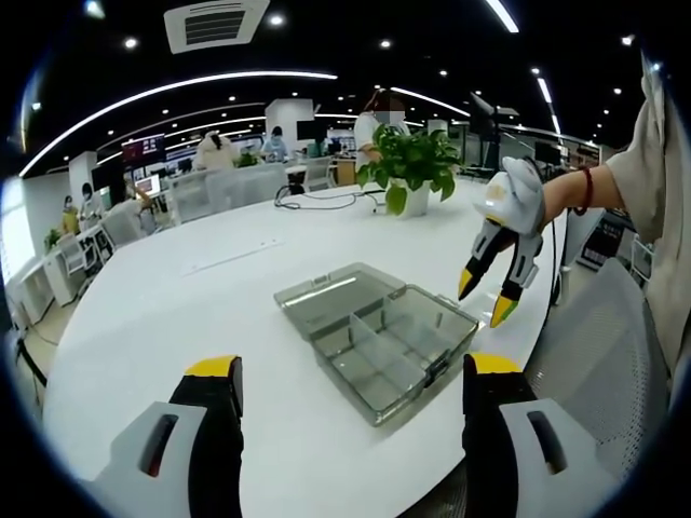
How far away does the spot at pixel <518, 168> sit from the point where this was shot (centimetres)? 16.5 cm
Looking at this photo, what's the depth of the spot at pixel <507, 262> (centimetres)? 43.6 cm
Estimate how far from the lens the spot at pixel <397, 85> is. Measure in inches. 160.3 in
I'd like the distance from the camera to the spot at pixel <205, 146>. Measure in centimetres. 172.2 cm
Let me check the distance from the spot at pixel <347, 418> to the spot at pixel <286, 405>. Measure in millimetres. 64 mm
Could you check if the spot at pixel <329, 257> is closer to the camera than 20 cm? no
